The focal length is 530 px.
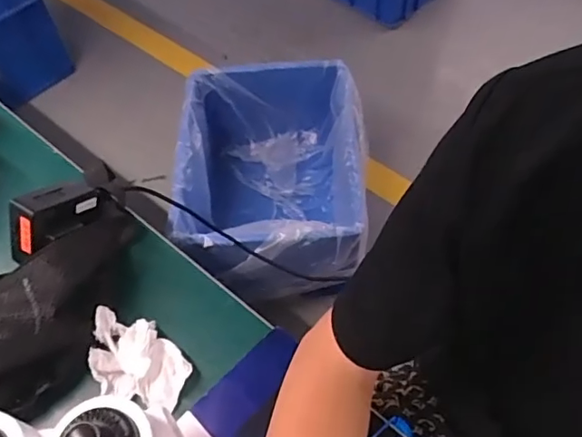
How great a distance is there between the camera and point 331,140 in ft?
4.954

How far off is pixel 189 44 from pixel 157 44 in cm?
14.2

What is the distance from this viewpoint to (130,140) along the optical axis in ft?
5.968

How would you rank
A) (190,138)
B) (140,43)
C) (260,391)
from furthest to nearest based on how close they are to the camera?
(140,43) > (190,138) > (260,391)

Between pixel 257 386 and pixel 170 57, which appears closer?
pixel 257 386

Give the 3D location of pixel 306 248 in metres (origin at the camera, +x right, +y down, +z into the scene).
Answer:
(0.033, 0.063, 1.097)

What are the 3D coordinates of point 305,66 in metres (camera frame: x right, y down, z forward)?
(0.039, -0.398, 1.393)

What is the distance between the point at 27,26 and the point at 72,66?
0.258 m

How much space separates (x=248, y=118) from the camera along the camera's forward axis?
1.538 m

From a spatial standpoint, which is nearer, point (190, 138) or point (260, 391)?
point (260, 391)

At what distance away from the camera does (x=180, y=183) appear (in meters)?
1.234

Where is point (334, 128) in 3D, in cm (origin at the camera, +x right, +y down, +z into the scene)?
(12.0, -25.1, 148.0)

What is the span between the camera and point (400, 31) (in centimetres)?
169.3

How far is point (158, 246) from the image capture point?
56.5cm

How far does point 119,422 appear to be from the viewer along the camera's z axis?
36.7cm

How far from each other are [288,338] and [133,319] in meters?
0.154

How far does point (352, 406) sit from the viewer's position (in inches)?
15.42

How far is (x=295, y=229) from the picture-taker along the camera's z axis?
1.117 metres

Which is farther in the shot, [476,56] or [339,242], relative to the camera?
[476,56]

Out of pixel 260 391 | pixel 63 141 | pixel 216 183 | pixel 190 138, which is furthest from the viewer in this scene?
pixel 63 141

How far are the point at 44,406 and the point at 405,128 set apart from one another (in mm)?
1547

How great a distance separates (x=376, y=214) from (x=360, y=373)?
117.8 cm

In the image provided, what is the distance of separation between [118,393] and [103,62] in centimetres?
156.9
